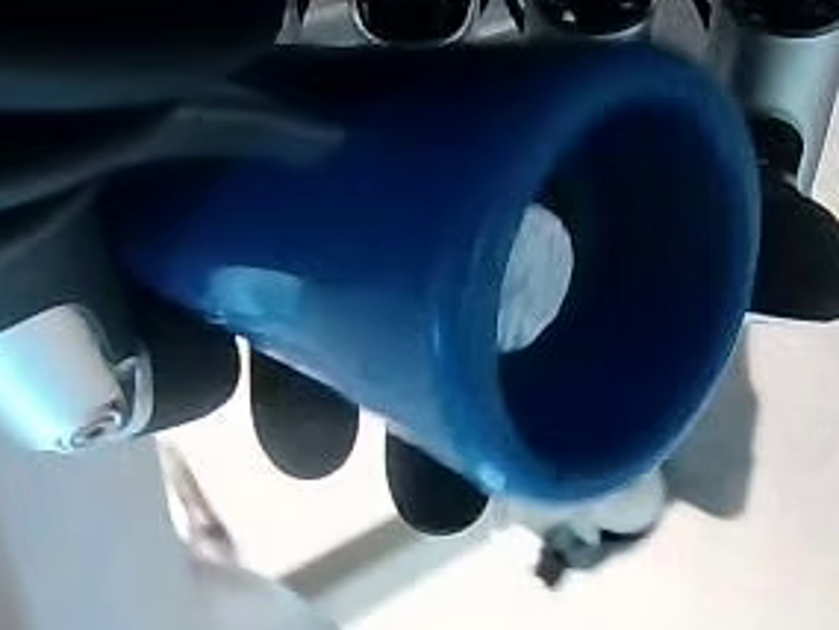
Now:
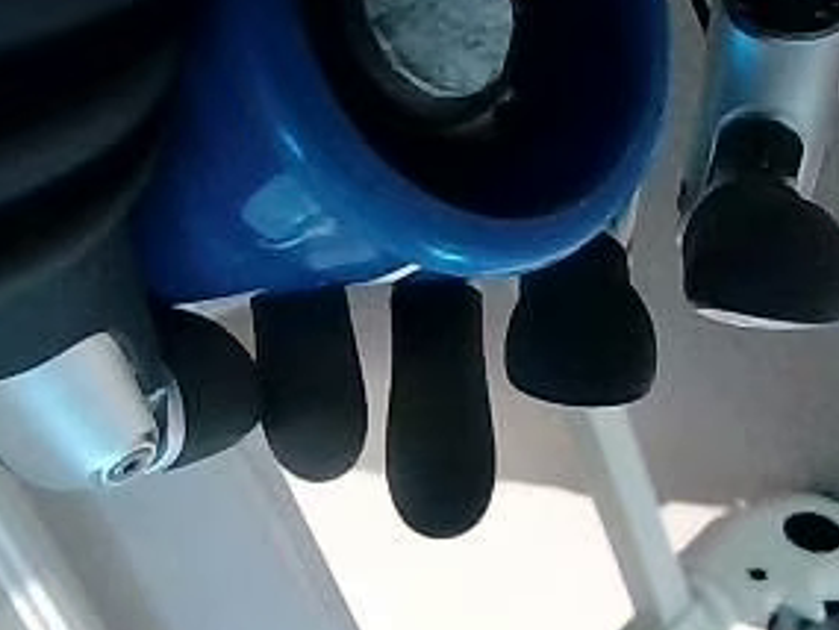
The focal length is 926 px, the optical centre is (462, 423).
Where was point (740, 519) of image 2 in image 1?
hidden
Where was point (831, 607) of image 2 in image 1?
[604, 535]
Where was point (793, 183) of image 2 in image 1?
on the gripper
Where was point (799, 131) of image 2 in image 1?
on the gripper
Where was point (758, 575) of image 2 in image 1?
hidden
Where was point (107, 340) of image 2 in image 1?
on the gripper
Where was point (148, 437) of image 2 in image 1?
on the gripper
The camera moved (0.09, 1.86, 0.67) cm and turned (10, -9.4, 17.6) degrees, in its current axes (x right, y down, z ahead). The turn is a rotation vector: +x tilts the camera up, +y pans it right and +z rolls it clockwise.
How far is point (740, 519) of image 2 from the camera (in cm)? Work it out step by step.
Same point in image 1: hidden, so can't triangulate
Depth ≈ 61.1 cm
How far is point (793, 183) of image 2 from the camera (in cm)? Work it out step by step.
Same point in image 1: it moves with the camera, so can't triangulate
Depth ≈ 12.6 cm
